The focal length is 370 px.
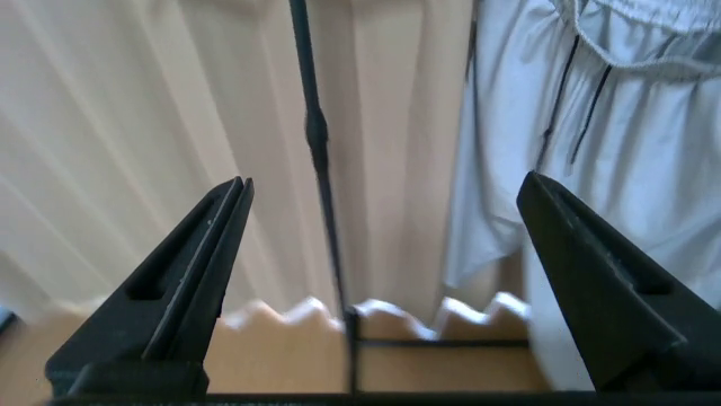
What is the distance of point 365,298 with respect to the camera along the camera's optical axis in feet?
4.056

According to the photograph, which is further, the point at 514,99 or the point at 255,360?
the point at 255,360

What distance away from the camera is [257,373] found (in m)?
1.129

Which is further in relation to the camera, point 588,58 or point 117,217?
point 117,217

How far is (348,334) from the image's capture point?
0.977 meters

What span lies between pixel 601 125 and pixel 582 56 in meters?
0.093

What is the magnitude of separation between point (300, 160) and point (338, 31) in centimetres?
31.5

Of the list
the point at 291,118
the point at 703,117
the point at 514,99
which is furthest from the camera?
the point at 291,118

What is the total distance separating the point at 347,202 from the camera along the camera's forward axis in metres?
0.905

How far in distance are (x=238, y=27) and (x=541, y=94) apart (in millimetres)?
504

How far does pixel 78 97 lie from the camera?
683 millimetres

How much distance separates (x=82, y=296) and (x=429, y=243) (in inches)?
48.56

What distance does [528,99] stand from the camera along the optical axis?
0.555 m

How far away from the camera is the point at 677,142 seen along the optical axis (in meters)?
0.411

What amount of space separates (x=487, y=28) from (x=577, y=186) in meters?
0.277

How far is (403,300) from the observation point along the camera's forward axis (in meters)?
1.155

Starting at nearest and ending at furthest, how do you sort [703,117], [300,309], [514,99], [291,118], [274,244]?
1. [703,117]
2. [514,99]
3. [291,118]
4. [274,244]
5. [300,309]

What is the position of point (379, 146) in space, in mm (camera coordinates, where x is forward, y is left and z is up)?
(806, -52, 122)

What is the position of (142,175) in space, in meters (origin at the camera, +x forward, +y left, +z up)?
(0.797, 0.464, 0.057)

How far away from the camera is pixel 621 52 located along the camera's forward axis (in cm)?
44.3

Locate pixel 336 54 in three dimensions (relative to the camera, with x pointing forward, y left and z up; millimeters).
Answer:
(660, 34, 264)

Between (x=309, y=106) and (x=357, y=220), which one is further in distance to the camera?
(x=357, y=220)

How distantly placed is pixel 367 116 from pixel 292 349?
0.799 metres
